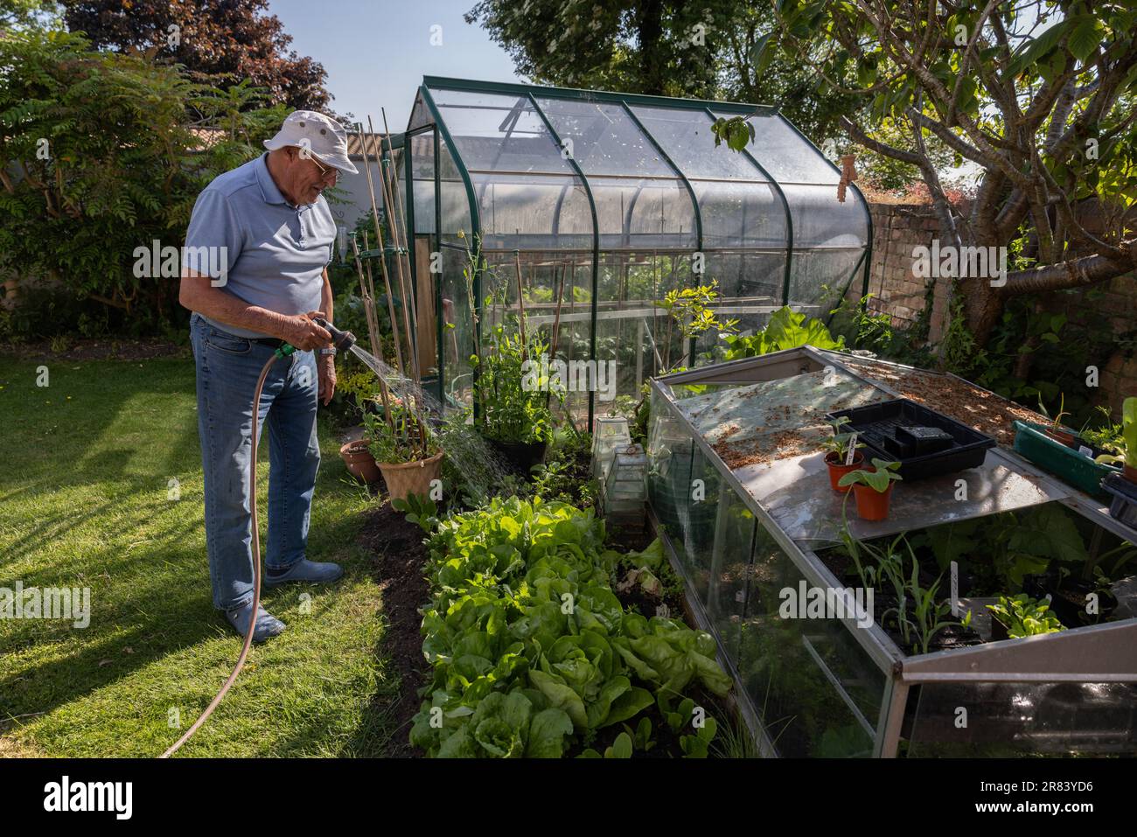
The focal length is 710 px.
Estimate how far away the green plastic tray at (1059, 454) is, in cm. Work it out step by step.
Opposite edges: (1013, 422), (1107, 474)
True size ≈ 35.4 cm
Size in pixels = √((1107 - 1013)² + (474 - 422)²) = 107 px
Depth = focal length · true size / size in pixels = 710 · 35.4 / 107 = 234.9 cm
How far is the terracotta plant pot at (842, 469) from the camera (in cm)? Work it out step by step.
Opposite edges: (839, 452), (839, 493)
True size ≈ 13.9 cm
Size in pixels = 493 - 452 = 41 px
Depth = focal length · true size / size in pixels = 710 · 13.9 / 41 = 240.7 cm
